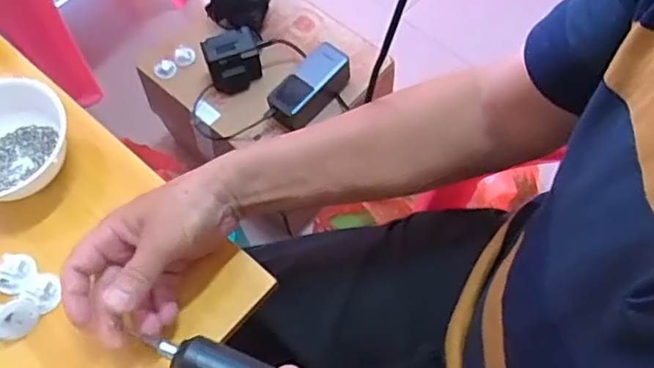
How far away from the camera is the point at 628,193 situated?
29.7 centimetres

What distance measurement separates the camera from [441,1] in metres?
1.337

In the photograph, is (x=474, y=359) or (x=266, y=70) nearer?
(x=474, y=359)

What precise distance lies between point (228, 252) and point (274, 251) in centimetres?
11.3

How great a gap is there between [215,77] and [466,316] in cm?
52.2

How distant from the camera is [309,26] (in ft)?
3.058

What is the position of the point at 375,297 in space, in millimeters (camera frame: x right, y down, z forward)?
(46, 108, 545)

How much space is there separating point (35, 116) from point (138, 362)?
0.802 feet

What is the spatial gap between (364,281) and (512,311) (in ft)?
0.612

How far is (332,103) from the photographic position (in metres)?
0.873

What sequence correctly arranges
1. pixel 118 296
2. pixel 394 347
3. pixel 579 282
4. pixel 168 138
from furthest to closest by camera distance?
pixel 168 138 > pixel 394 347 > pixel 118 296 > pixel 579 282

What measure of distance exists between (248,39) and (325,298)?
1.459ft

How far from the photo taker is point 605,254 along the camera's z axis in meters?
0.300

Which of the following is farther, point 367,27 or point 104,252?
point 367,27

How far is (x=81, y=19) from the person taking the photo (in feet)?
4.355

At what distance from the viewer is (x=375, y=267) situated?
56.1 cm

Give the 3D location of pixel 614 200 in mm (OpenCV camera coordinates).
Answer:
(153, 9, 306)

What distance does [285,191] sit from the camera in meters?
0.443

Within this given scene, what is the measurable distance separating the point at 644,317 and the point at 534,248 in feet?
0.358

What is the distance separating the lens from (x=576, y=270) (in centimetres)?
31.9

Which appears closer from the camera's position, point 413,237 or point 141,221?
point 141,221

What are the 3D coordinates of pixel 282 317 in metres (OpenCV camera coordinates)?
(-0.041, 0.125, 0.536)

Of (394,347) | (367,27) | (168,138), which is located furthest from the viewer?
(367,27)
